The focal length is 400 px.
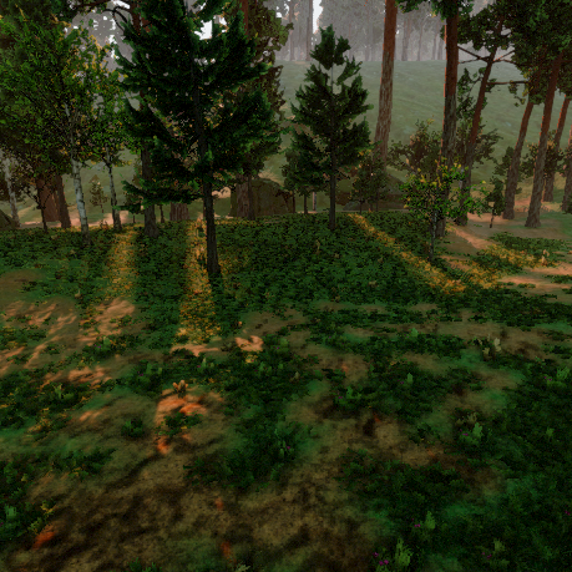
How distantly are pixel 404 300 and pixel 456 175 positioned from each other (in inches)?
326

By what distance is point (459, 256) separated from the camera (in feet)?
83.7

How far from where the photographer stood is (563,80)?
1528 inches

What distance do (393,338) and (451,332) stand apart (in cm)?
225

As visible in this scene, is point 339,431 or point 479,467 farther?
point 339,431

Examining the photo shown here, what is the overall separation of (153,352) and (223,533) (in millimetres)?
8126

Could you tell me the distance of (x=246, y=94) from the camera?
54.5 ft

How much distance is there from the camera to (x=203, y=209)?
150 ft

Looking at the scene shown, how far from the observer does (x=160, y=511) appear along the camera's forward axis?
6.16 metres

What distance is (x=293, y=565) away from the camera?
5.20 meters

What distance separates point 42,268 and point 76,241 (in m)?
4.18

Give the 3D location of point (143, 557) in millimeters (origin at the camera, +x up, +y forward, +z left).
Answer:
(-3936, 5323, 2057)

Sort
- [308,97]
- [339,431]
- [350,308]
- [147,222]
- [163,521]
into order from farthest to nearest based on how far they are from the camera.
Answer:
[308,97] → [147,222] → [350,308] → [339,431] → [163,521]

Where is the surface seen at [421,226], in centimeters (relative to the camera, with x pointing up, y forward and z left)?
(436, 3130, -1021)

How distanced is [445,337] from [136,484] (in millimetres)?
10433

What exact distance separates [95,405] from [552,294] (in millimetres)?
18457

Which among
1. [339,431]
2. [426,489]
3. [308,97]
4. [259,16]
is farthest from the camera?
[259,16]

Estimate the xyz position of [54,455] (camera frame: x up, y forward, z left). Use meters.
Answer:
(-3.46, 7.61, 4.73)

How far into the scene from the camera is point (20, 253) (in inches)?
769

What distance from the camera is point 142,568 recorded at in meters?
5.15

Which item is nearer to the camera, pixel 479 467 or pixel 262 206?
pixel 479 467

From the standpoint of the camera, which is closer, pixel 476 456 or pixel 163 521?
pixel 163 521

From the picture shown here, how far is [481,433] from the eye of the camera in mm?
7603
